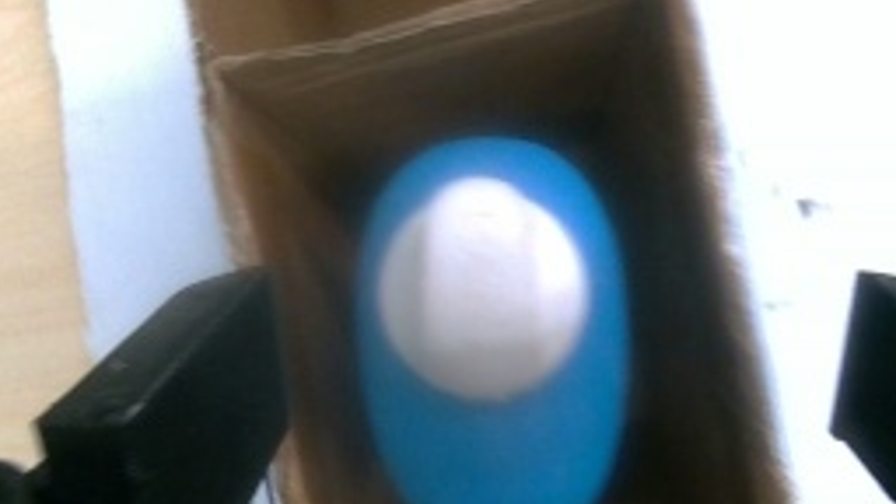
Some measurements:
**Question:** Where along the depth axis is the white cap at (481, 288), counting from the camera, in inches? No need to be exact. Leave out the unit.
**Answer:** 4

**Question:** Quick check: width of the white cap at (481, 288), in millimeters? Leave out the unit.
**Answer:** 32

